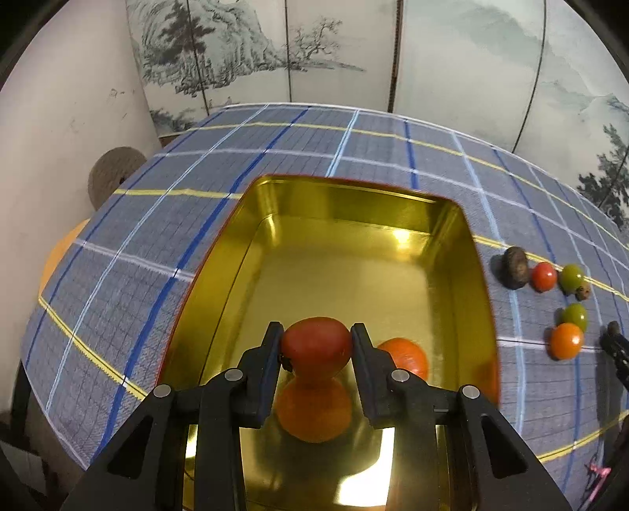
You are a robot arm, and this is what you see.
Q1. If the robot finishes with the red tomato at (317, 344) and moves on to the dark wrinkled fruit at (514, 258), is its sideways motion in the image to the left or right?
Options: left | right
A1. right

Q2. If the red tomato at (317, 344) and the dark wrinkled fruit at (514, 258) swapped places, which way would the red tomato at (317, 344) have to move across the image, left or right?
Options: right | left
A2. right

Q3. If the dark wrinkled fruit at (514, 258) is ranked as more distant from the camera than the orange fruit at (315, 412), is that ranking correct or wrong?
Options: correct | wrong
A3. correct

